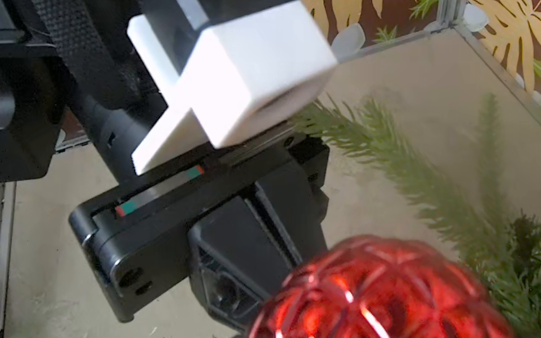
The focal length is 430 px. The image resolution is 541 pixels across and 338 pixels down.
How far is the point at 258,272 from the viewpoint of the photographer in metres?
0.155

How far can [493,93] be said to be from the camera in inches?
23.92

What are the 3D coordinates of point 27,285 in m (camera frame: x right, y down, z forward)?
(-0.261, 0.116, 0.581)

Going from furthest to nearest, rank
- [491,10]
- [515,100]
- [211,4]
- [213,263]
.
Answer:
[491,10]
[515,100]
[213,263]
[211,4]

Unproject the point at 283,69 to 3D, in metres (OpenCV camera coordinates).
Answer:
(0.004, -0.023, 0.103)

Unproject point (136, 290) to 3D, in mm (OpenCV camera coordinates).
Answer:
(-43, 38, 170)

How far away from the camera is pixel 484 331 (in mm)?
66

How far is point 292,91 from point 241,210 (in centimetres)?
6.5

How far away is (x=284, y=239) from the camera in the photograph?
0.164 meters

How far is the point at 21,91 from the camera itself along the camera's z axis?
210 millimetres

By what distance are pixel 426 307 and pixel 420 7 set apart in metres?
0.780

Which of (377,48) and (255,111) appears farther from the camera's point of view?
(377,48)

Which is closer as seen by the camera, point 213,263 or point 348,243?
point 348,243

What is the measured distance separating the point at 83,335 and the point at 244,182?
436 mm

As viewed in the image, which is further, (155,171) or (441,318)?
(155,171)

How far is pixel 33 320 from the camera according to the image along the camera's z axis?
0.555 m

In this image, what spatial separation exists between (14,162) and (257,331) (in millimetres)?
180

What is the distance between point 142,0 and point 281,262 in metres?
0.089

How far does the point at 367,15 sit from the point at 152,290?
656 millimetres

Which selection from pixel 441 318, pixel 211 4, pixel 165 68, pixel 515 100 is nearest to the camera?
pixel 441 318

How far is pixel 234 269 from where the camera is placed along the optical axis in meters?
0.156

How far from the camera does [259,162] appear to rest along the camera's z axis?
0.172m

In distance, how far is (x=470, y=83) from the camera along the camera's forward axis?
0.631m
